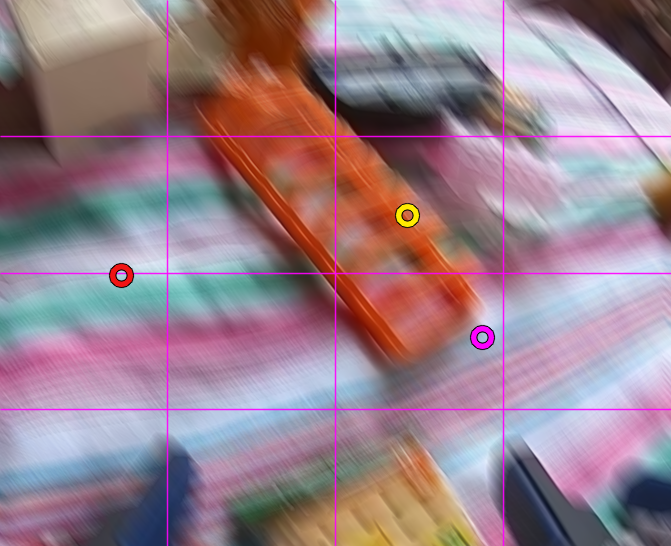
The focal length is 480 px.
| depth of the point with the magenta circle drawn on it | 178 millimetres |
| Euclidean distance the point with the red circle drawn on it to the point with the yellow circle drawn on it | 123 millimetres |
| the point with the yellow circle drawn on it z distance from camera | 211 millimetres |
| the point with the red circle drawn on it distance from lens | 148 millimetres |
